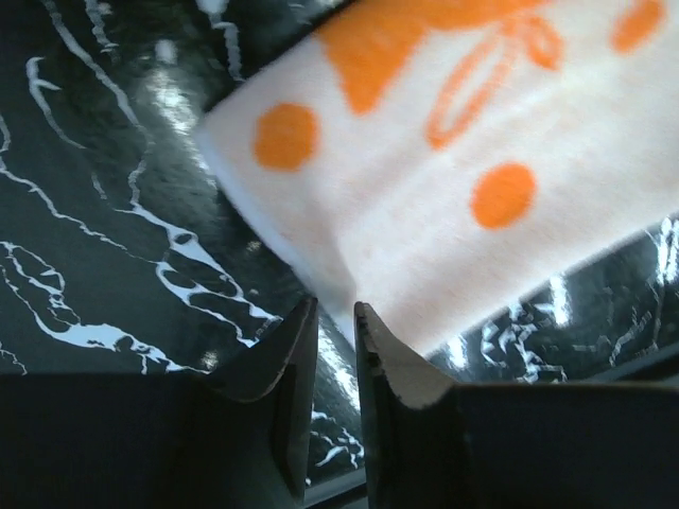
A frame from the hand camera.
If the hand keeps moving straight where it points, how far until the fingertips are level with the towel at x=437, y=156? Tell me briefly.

3.4 centimeters forward.

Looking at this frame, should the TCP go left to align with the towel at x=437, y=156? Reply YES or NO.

NO

